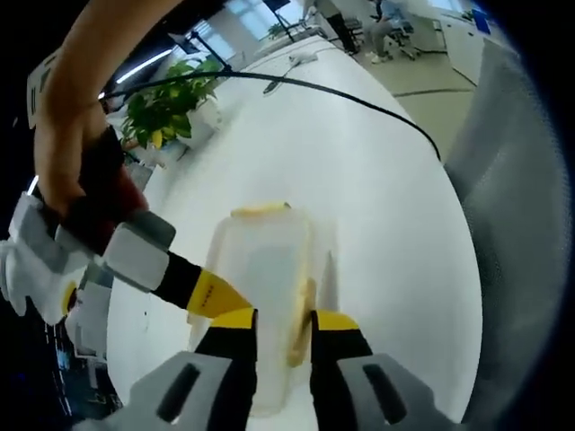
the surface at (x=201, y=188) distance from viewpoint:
41.5 centimeters
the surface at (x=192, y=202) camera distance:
40.8 centimeters
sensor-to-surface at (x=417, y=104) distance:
112.7 centimeters
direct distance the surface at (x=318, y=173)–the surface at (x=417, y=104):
173.8 centimeters
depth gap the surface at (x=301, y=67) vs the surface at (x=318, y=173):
28.9 centimeters
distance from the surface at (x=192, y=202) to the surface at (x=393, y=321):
43.9 centimeters
